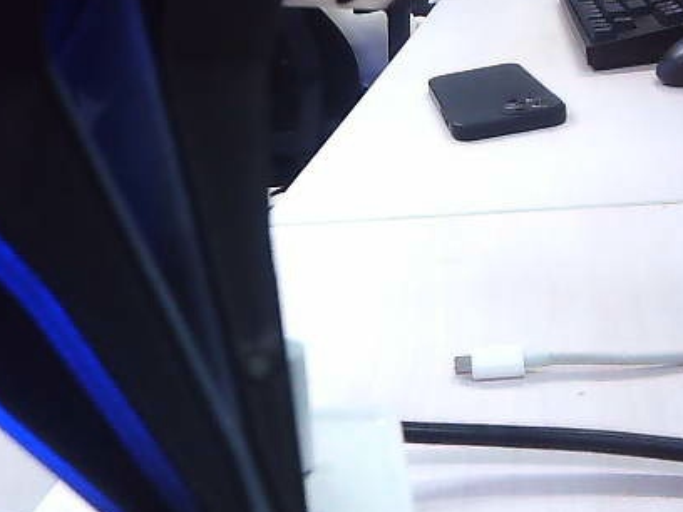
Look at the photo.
> What depth would a depth sensor at the camera report for the spot at 335,340? In metres, please.
0.336m.
> How far is the spot at 76,502 from me, looking through this camera? In metres, please.
0.271m.
> What's the z-distance of the spot at 327,320 from the camera? In metres, please.
0.352m.
> The spot at 462,260 or the spot at 131,414, which one's closer?
The spot at 131,414.
> distance from camera to the spot at 385,271? In metres, please.
0.384m.
